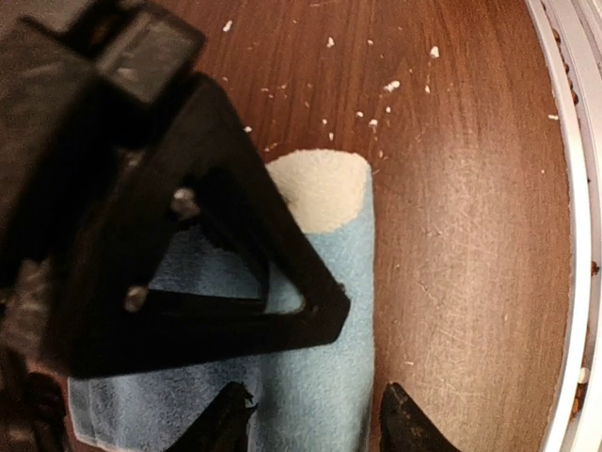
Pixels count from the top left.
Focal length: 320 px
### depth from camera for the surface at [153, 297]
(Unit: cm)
9 cm

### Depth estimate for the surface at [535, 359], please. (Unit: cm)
11 cm

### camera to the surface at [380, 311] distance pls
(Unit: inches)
5 in

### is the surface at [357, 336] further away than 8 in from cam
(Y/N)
N

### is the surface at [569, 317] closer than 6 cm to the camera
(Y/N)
N

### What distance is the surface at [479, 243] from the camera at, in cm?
12 cm

